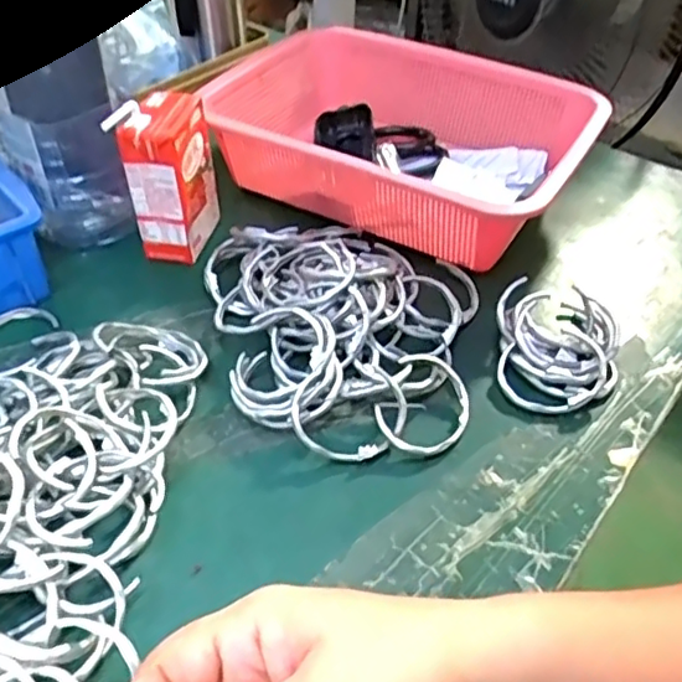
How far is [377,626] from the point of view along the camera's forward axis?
0.762 ft

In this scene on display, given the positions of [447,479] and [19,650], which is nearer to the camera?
[19,650]

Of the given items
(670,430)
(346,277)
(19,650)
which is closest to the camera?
(19,650)

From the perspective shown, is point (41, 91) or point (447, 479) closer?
point (447, 479)

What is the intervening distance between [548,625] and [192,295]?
13.50 inches

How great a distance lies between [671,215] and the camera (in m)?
0.58

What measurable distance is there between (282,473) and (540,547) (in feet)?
0.48

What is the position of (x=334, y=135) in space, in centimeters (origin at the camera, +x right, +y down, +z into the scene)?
(-0.6, -18.2, 61.2)

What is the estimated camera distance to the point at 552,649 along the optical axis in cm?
24.0

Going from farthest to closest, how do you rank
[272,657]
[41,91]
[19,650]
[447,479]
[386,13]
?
[386,13] → [41,91] → [447,479] → [19,650] → [272,657]

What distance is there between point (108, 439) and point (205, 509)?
0.07 meters

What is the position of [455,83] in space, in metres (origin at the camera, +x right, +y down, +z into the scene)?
(0.103, -0.231, 0.620)

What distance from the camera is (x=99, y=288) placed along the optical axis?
20.19 inches

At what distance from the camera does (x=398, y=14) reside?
1.79 meters

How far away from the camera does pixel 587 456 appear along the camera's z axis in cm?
41.1

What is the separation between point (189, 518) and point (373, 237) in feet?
0.87

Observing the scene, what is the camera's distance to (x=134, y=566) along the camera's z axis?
35.6 centimetres

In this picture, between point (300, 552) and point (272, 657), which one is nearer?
point (272, 657)

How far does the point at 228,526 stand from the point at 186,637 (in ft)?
0.45

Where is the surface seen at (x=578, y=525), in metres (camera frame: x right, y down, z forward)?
(0.130, 0.101, 0.380)

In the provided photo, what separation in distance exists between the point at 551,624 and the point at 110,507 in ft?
0.70

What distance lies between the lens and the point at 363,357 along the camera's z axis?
45.6cm

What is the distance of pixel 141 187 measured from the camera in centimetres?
49.3
